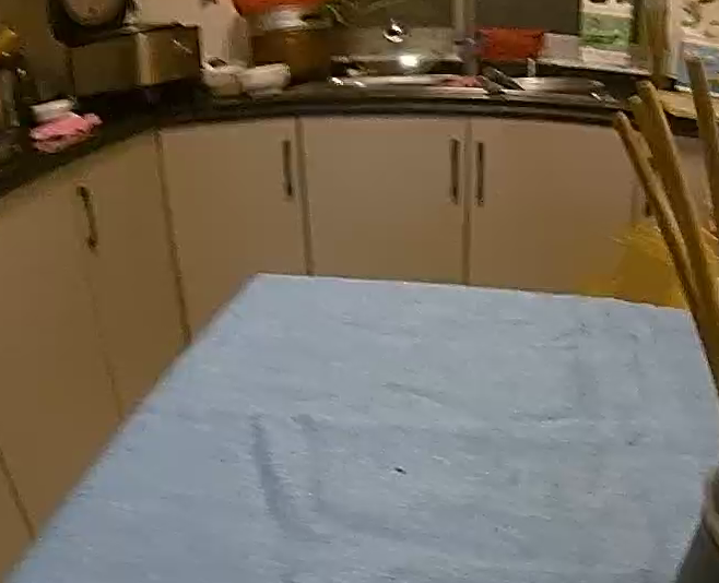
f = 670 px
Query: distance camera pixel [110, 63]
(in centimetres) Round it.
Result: 145 centimetres
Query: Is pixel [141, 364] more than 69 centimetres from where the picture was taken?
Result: yes
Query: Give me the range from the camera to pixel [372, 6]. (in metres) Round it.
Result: 1.88 metres
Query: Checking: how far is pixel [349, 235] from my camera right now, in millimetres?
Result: 1536 millimetres
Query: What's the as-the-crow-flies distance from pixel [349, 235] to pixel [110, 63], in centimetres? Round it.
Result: 70 centimetres
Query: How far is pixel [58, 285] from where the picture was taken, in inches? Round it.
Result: 47 inches
